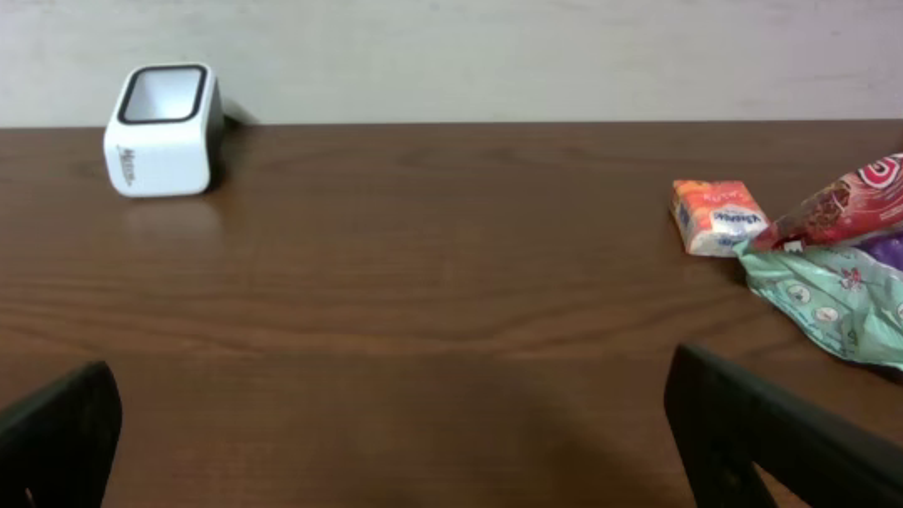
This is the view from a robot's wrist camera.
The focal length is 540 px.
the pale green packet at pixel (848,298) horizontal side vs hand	right
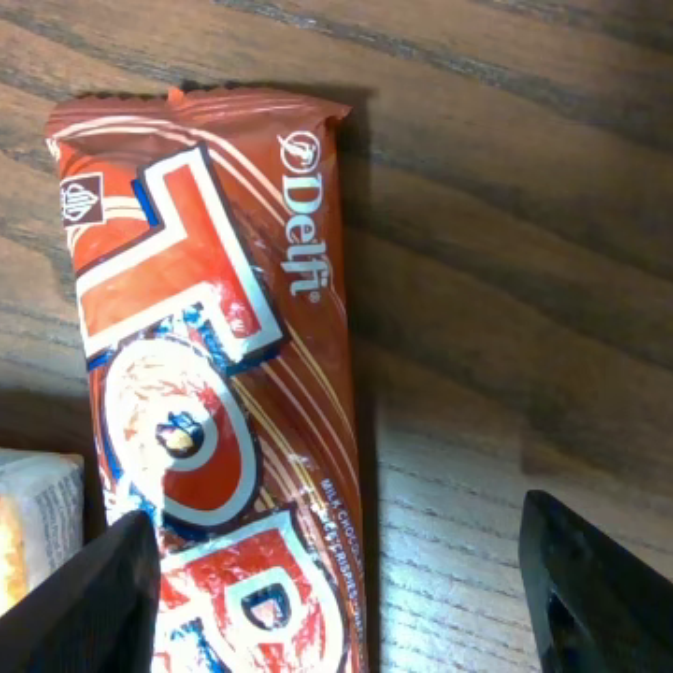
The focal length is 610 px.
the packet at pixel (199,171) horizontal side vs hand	left
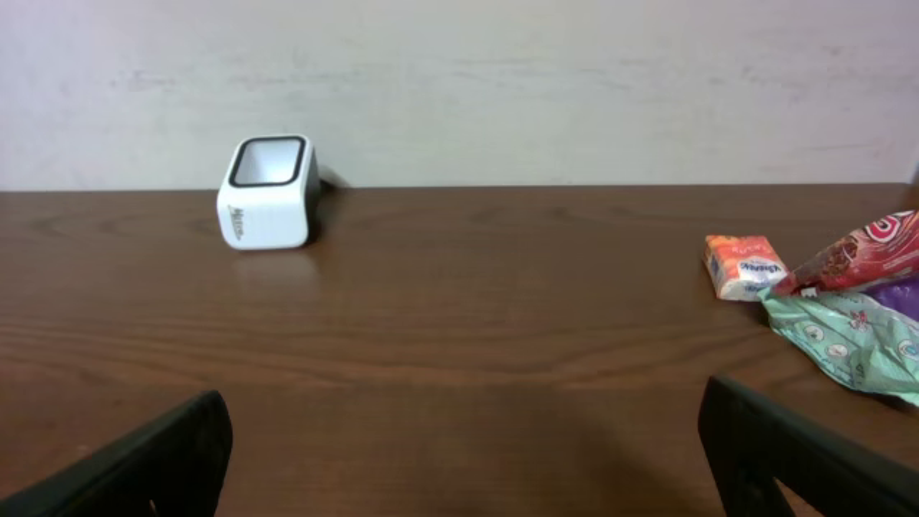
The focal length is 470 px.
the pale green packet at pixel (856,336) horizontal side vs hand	right
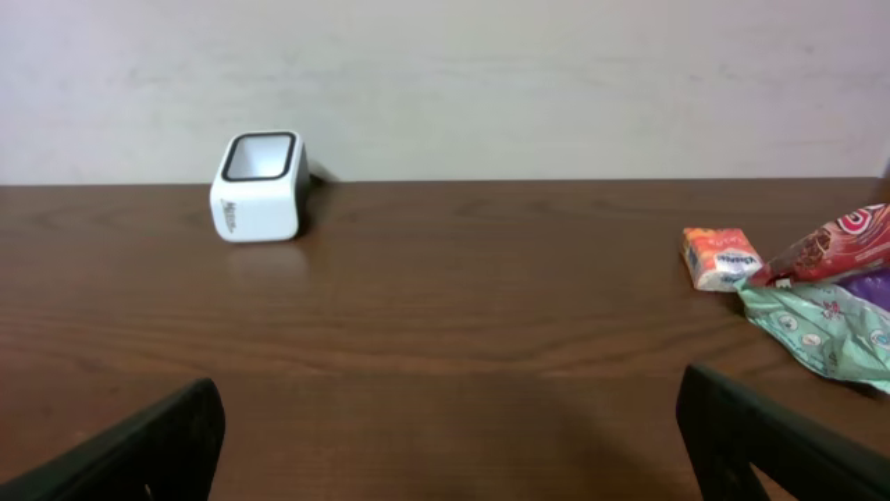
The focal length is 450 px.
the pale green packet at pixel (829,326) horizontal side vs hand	right
